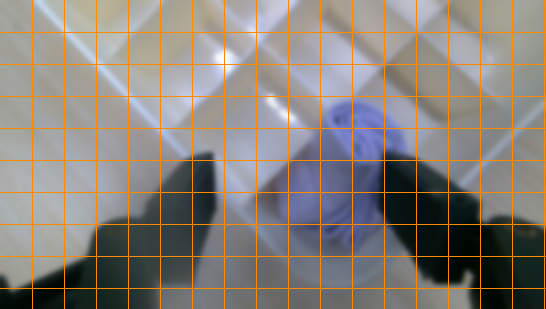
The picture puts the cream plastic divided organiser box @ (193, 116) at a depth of 15.8 centimeters.
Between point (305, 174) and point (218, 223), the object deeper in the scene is point (218, 223).
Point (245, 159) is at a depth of 19.5 centimeters.
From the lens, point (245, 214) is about 11.2 centimeters away.
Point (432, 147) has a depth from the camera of 17.6 centimeters.
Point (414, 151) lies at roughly 18.6 centimeters from the camera.
